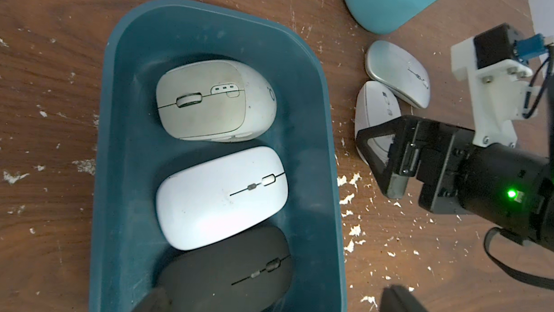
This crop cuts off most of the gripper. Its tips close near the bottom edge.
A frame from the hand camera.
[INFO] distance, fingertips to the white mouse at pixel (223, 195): 13.6 centimetres
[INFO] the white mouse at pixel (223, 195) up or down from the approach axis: down
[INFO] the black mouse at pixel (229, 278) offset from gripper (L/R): 3.0 centimetres left
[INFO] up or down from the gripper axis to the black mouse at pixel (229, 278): down
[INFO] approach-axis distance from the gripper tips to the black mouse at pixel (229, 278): 9.0 centimetres
